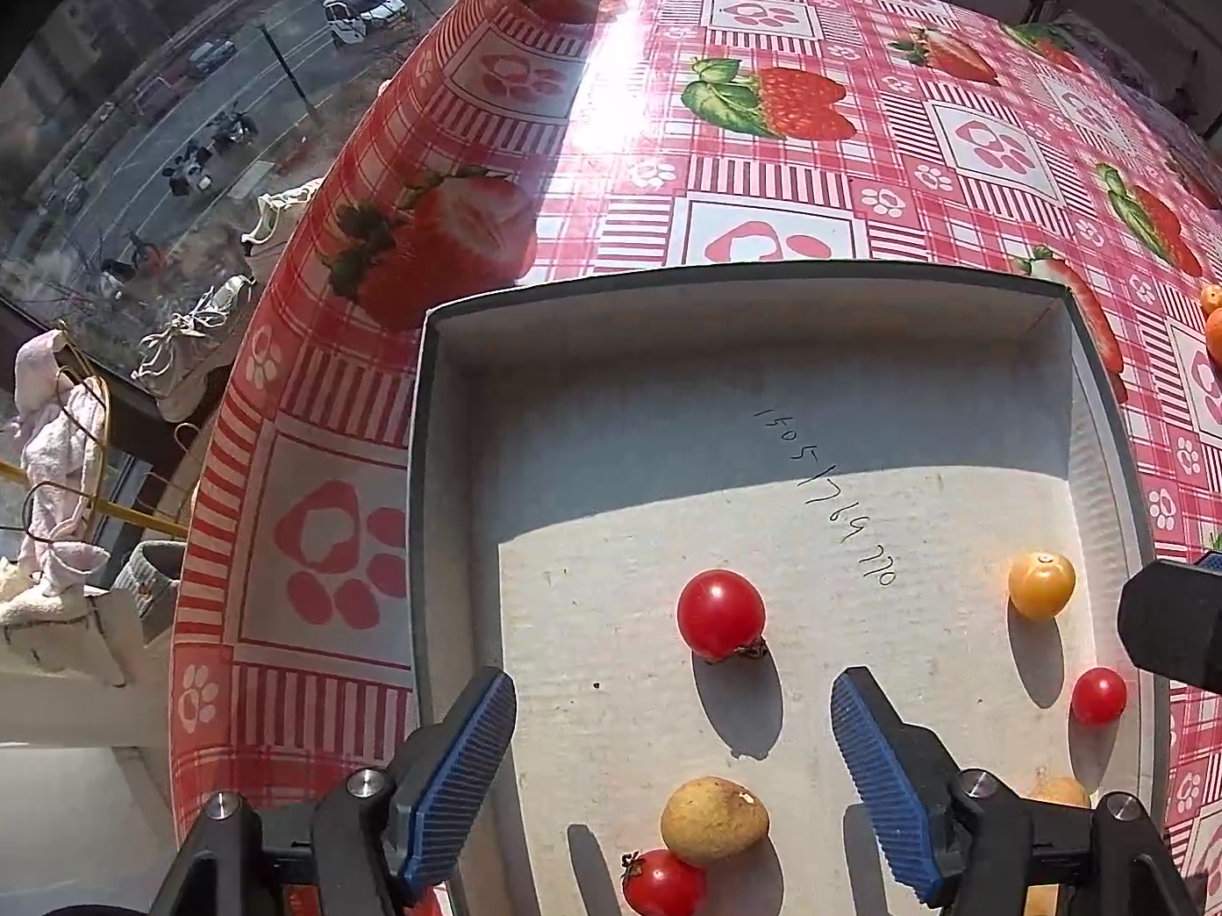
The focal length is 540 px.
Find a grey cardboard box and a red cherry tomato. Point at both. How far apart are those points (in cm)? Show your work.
Grey cardboard box: pixel (757, 284), depth ≈ 13.9 cm
Red cherry tomato: pixel (721, 613), depth ≈ 13.0 cm
Difference in the image plane ≈ 8.9 cm
Depth difference = 13.9 - 13.0 = 0.9 cm
Total distance = √(difference in the image plane² + depth difference²) = √(8.9² + 0.9²) = 8.9 cm
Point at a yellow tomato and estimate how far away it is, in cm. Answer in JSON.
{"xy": [1041, 584], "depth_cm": 13.3}
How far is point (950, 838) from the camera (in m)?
0.063
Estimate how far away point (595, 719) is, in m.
0.142
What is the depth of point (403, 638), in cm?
15.0
